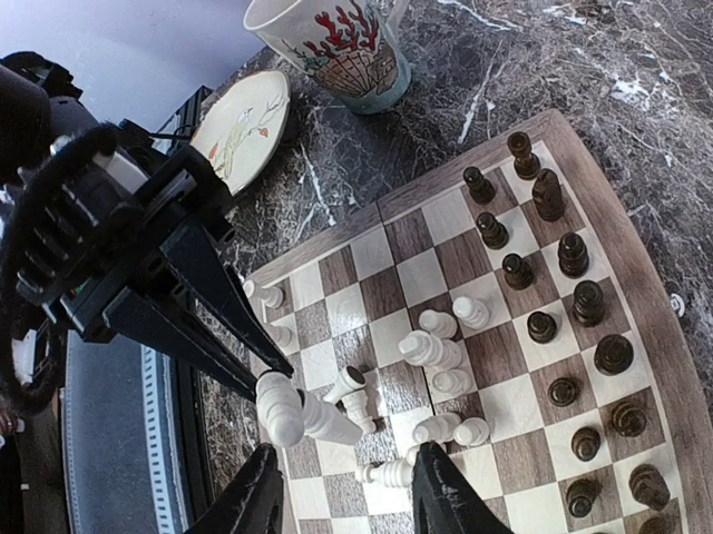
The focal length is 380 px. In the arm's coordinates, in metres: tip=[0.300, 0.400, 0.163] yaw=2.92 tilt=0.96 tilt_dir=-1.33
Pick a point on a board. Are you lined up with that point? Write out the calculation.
Board: at (407, 255)
Spot straight below the gripper: (454, 435)
Gap right in the image ≈ -0.030 m
Gap up in the image ≈ 0.111 m
Image right, in the arm's axes = (cos(yaw), sin(yaw)) = (cos(2.92), sin(2.92)) = (-0.976, 0.220)
Image up, in the arm's axes = (-sin(yaw), cos(yaw)) = (-0.220, -0.976)
Move = gap right × image right + gap up × image up = -0.030 × (-0.976, 0.220) + 0.111 × (-0.220, -0.976) = (0.005, -0.115) m
Target = tip + move = (0.300, 0.400) + (0.005, -0.115) = (0.305, 0.285) m
Length of the move = √(0.005² + (-0.115)²) = 0.115 m
Lined up (within 0.02 m)? 0.115 ≥ 0.02, so no
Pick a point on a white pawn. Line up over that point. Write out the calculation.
White pawn: at (469, 310)
Spot straight below the gripper: (454, 435)
Gap right in the image ≈ 0.013 m
Gap up in the image ≈ 0.061 m
Image right, in the arm's axes = (cos(yaw), sin(yaw)) = (cos(2.92), sin(2.92)) = (-0.976, 0.220)
Image up, in the arm's axes = (-sin(yaw), cos(yaw)) = (-0.220, -0.976)
Move = gap right × image right + gap up × image up = 0.013 × (-0.976, 0.220) + 0.061 × (-0.220, -0.976) = (-0.026, -0.057) m
Target = tip + move = (0.300, 0.400) + (-0.026, -0.057) = (0.274, 0.343) m
Length of the move = √((-0.026)² + (-0.057)²) = 0.063 m
Already lined up (within 0.02 m)? 0.063 ≥ 0.02, so no
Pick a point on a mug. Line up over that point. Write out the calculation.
Mug: at (338, 41)
Spot straight below the gripper: (454, 435)
Gap right in the image ≈ -0.040 m
Gap up in the image ≈ 0.264 m
Image right, in the arm's axes = (cos(yaw), sin(yaw)) = (cos(2.92), sin(2.92)) = (-0.976, 0.220)
Image up, in the arm's axes = (-sin(yaw), cos(yaw)) = (-0.220, -0.976)
Move = gap right × image right + gap up × image up = -0.040 × (-0.976, 0.220) + 0.264 × (-0.220, -0.976) = (-0.019, -0.266) m
Target = tip + move = (0.300, 0.400) + (-0.019, -0.266) = (0.281, 0.134) m
Length of the move = √((-0.019)² + (-0.266)²) = 0.267 m
Already lined up (within 0.02 m)? 0.267 ≥ 0.02, so no
